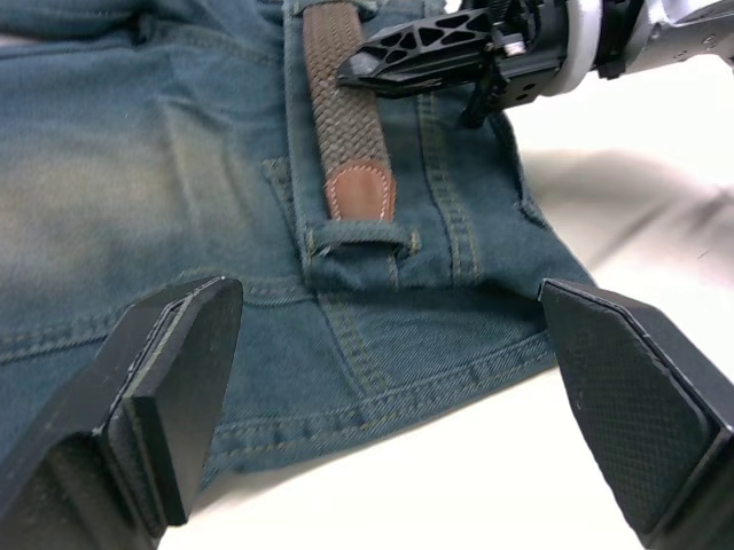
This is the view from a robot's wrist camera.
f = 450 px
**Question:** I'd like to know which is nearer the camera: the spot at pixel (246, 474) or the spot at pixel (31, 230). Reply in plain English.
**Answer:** The spot at pixel (246, 474) is nearer the lens.

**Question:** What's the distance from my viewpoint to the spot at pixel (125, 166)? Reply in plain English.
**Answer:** The camera is 253 millimeters from the spot at pixel (125, 166).

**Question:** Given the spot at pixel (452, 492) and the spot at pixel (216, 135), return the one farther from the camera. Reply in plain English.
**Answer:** That would be the spot at pixel (216, 135).

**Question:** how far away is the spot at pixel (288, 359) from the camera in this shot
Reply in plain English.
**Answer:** Around 196 millimeters.

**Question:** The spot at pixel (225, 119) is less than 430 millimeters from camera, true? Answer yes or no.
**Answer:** yes

